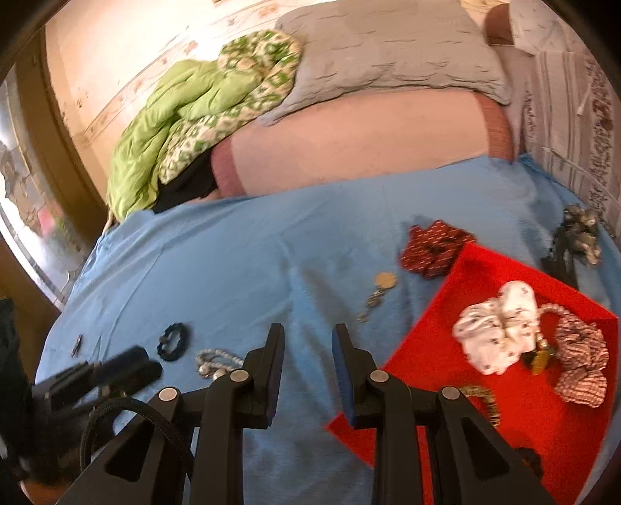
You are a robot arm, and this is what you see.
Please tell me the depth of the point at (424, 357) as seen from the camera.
17.9cm

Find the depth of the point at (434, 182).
39.2cm

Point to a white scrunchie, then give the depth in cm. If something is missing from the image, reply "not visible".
(500, 330), 13.6cm

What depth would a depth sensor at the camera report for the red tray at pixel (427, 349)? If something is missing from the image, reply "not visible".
18.3cm

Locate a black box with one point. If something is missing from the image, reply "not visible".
not visible

